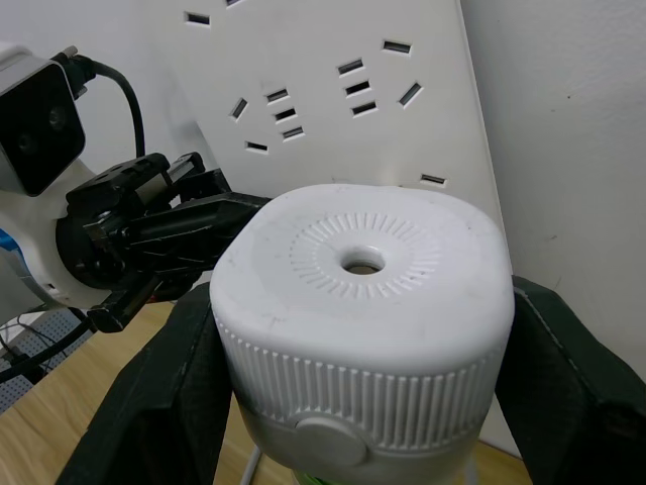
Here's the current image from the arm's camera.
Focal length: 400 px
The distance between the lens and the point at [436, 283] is 7.2 centimetres.
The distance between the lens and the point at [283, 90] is 13.3 centimetres.
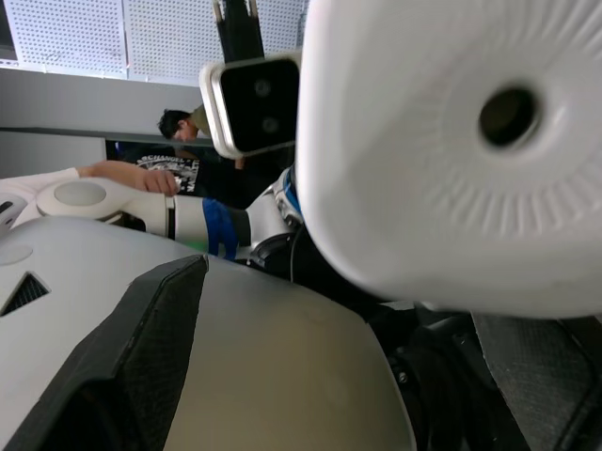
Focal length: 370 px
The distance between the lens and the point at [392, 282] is 6.3 centimetres.
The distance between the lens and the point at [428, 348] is 32.2 centimetres.
